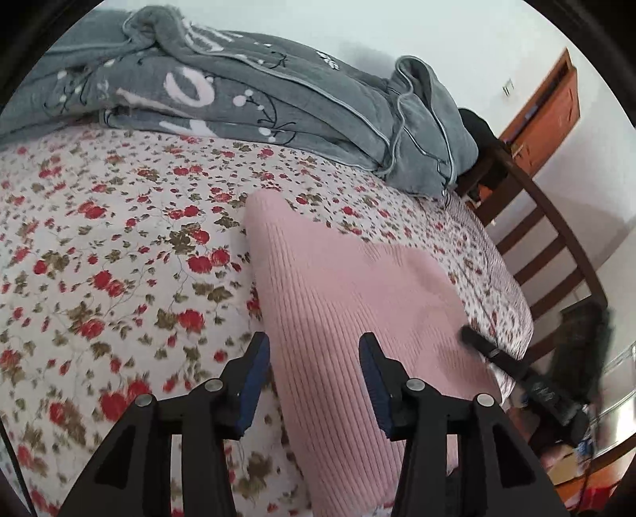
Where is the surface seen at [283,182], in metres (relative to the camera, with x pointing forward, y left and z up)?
(0.353, 0.047, 0.144)

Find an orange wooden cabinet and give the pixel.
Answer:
(552, 115)

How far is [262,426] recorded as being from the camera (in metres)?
0.145

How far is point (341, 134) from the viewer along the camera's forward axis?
0.447 meters

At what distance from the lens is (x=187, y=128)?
31.2cm

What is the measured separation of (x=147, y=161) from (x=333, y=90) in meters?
0.358

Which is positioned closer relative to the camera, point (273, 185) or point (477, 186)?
point (273, 185)

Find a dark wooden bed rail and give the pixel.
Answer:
[556, 218]

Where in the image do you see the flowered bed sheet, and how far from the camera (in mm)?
(119,247), 173 mm

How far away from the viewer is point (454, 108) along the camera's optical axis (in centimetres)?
47.1

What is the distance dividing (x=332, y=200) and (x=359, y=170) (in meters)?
0.201

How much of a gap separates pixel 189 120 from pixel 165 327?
34.9cm

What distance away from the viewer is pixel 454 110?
0.472 metres

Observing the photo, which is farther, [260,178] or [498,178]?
[498,178]

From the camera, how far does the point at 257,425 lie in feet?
0.473

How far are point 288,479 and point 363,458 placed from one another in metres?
0.063

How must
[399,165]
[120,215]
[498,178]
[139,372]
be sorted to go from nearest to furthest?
[139,372] → [120,215] → [399,165] → [498,178]

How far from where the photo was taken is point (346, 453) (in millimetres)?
114

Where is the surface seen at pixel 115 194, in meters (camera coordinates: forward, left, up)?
(0.200, 0.229, 0.095)

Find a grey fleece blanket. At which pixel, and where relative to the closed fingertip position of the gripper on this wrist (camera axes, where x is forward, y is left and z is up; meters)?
(247, 92), offset (0.187, 0.114, 0.349)

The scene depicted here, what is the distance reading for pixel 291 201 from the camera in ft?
1.074

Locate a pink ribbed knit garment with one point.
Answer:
[341, 302]
